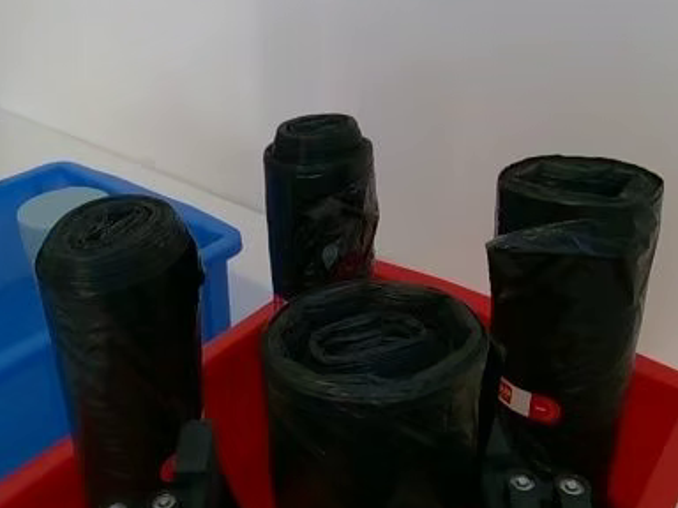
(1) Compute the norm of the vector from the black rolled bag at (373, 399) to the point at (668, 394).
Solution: ~17.4 centimetres
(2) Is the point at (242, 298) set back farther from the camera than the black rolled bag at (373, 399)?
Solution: Yep.
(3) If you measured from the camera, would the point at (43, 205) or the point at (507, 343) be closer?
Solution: The point at (507, 343) is nearer.
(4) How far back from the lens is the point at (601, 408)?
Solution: It's 22.5 centimetres away.
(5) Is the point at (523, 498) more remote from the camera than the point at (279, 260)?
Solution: Nope.
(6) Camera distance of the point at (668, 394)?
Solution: The depth is 26.8 centimetres.
